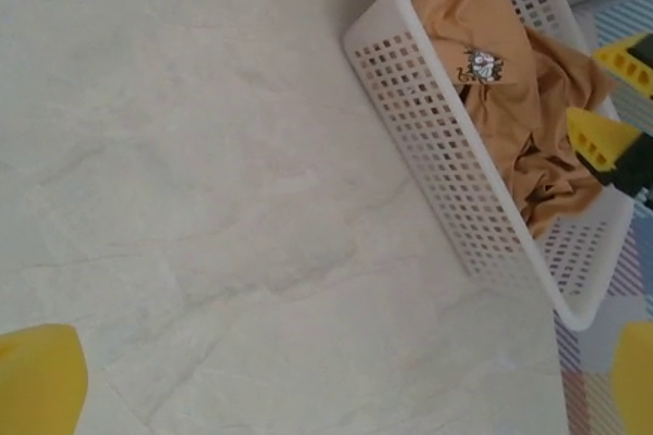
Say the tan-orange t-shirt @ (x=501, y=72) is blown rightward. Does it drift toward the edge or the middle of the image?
the edge
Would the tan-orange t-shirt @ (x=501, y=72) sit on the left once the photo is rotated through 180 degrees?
yes
